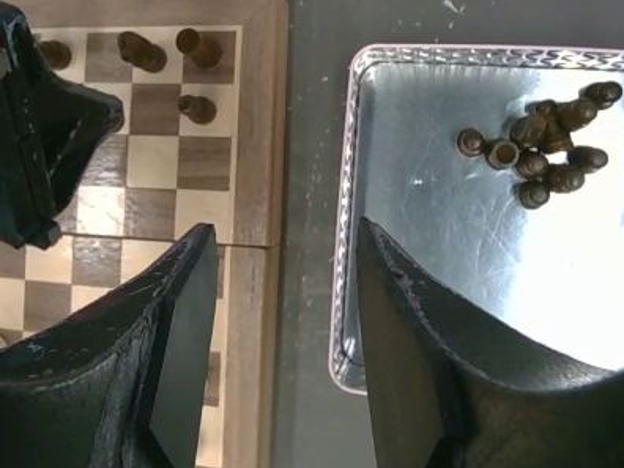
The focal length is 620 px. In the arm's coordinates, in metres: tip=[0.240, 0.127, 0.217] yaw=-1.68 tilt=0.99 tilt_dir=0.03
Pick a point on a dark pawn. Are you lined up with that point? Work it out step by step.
Dark pawn: pixel (139, 51)
Spot straight below the gripper: (369, 224)
Gap right in the picture ≈ -0.114 m
Gap up in the picture ≈ 0.090 m
Picture right, in the arm's axes = (cos(yaw), sin(yaw)) = (cos(-1.68), sin(-1.68)) = (-0.109, -0.994)
Picture up, in the arm's axes = (-sin(yaw), cos(yaw)) = (0.994, -0.109)
Move = gap right × picture right + gap up × picture up = -0.114 × (-0.109, -0.994) + 0.090 × (0.994, -0.109) = (0.102, 0.104) m
New position = tip + move = (0.240, 0.127) + (0.102, 0.104) = (0.342, 0.231) m
Distance to move = √(0.102² + 0.104²) = 0.146 m
Lined up (within 0.02 m)? 0.146 ≥ 0.02, so no
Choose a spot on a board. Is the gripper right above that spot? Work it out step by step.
Board: pixel (164, 175)
Spot straight below the gripper: (369, 224)
Gap right in the picture ≈ -0.113 m
Gap up in the picture ≈ 0.027 m
Picture right, in the arm's axes = (cos(yaw), sin(yaw)) = (cos(-1.68), sin(-1.68)) = (-0.109, -0.994)
Picture up, in the arm's axes = (-sin(yaw), cos(yaw)) = (0.994, -0.109)
Move = gap right × picture right + gap up × picture up = -0.113 × (-0.109, -0.994) + 0.027 × (0.994, -0.109) = (0.039, 0.109) m
New position = tip + move = (0.240, 0.127) + (0.039, 0.109) = (0.279, 0.236) m
Distance to move = √(0.039² + 0.109²) = 0.116 m
Lined up (within 0.02 m)? 0.116 ≥ 0.02, so no
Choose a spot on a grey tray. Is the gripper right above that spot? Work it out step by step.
Grey tray: pixel (609, 274)
Spot straight below the gripper: (369, 224)
Gap right in the picture ≈ 0.125 m
Gap up in the picture ≈ -0.026 m
Picture right, in the arm's axes = (cos(yaw), sin(yaw)) = (cos(-1.68), sin(-1.68)) = (-0.109, -0.994)
Picture up, in the arm's axes = (-sin(yaw), cos(yaw)) = (0.994, -0.109)
Move = gap right × picture right + gap up × picture up = 0.125 × (-0.109, -0.994) + (-0.026) × (0.994, -0.109) = (-0.039, -0.121) m
New position = tip + move = (0.240, 0.127) + (-0.039, -0.121) = (0.201, 0.006) m
Distance to move = √((-0.039)² + (-0.121)²) = 0.127 m
Lined up (within 0.02 m)? 0.127 ≥ 0.02, so no
